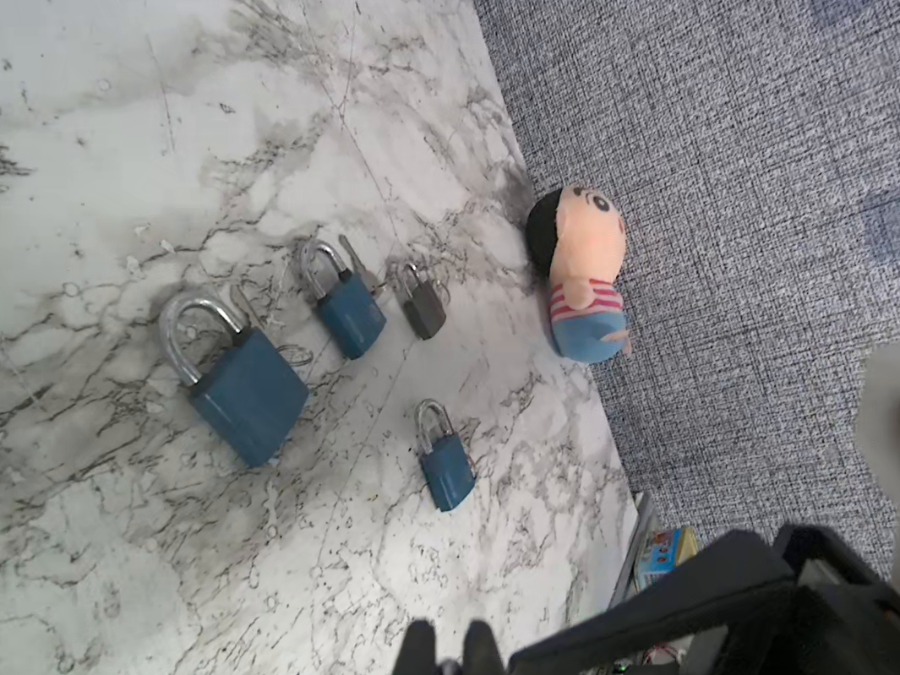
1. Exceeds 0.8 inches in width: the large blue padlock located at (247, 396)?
Yes.
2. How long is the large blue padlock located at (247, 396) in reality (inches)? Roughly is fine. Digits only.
3
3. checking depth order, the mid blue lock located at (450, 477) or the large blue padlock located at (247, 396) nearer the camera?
large blue padlock
